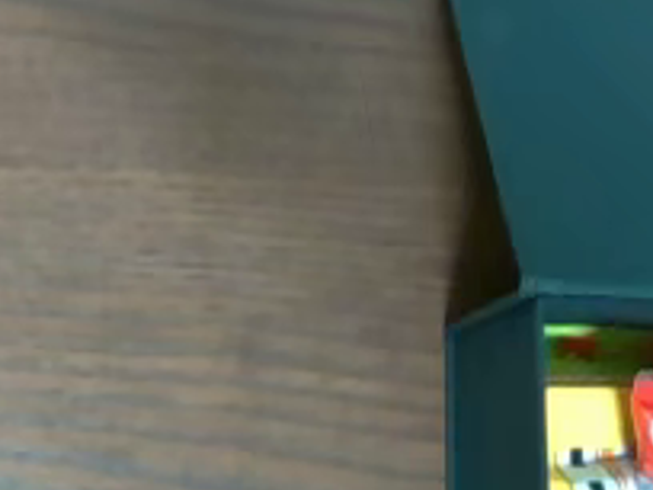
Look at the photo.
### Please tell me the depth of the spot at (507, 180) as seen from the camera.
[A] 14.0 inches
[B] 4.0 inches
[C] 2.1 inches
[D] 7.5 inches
A

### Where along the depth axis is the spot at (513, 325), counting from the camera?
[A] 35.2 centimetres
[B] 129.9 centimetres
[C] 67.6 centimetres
A

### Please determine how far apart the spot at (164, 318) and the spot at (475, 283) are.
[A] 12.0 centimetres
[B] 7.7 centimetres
A

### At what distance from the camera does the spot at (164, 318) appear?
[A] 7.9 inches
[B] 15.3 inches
B

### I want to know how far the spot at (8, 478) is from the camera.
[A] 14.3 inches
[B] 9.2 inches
A

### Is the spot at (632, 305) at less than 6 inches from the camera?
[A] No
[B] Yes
A

